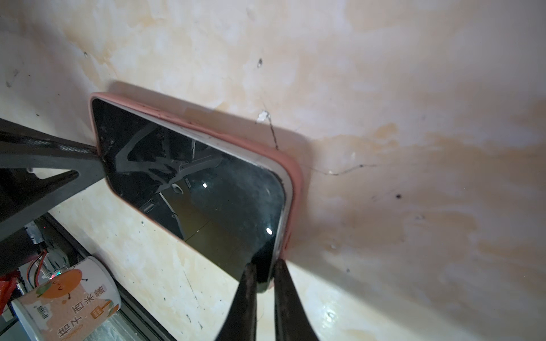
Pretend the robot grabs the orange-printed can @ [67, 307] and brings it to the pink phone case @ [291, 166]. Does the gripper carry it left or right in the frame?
Right

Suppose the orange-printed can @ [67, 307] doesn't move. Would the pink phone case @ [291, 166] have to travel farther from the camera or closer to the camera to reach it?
Farther

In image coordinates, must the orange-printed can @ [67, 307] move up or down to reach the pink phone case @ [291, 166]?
Up

